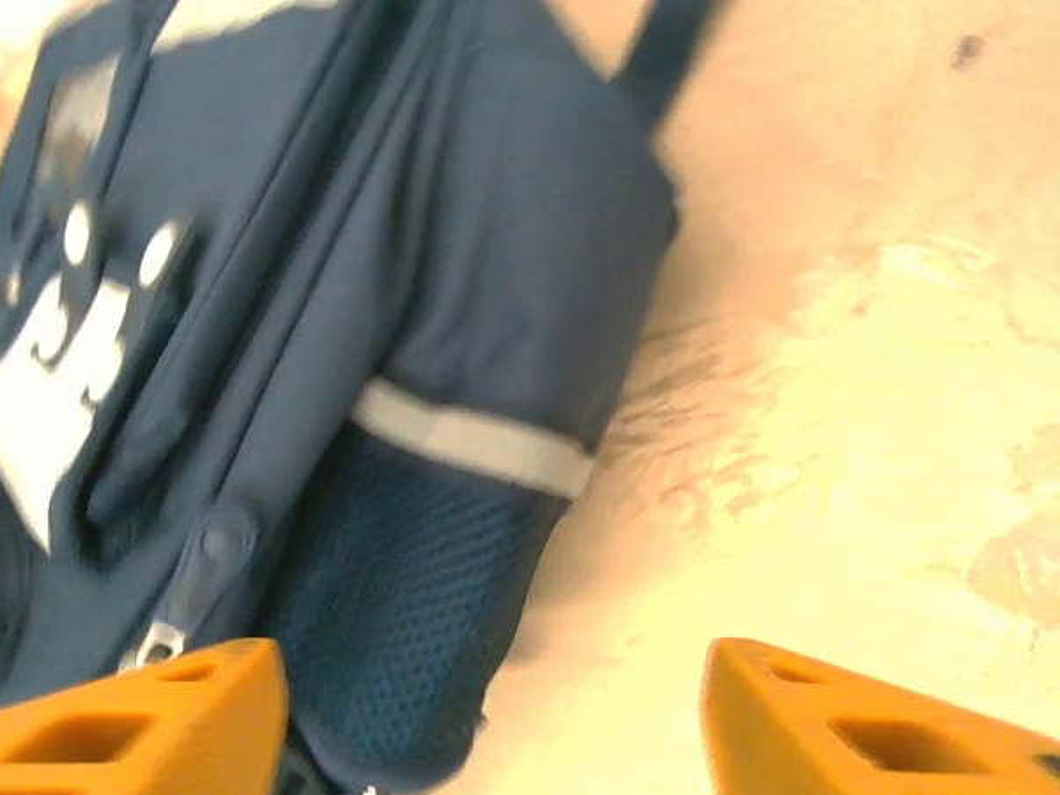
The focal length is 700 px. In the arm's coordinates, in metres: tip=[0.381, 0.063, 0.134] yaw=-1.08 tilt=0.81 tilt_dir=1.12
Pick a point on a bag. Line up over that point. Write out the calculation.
Bag: pixel (284, 335)
Going straight down, the gripper lands at: (725, 598)
Offset right in the picture ≈ -0.079 m
Offset up in the picture ≈ 0.065 m
Picture right, in the arm's axes = (cos(yaw), sin(yaw)) = (cos(-1.08), sin(-1.08)) = (0.471, -0.882)
Picture up, in the arm's axes = (-sin(yaw), cos(yaw)) = (0.882, 0.471)
Move = offset right × picture right + offset up × picture up = -0.079 × (0.471, -0.882) + 0.065 × (0.882, 0.471) = (0.020, 0.100) m
Goal = tip + move = (0.381, 0.063) + (0.020, 0.100) = (0.401, 0.163) m
Length of the move = √(0.020² + 0.100²) = 0.102 m
Lined up to begin with (within 0.02 m)? 0.102 ≥ 0.02, so no
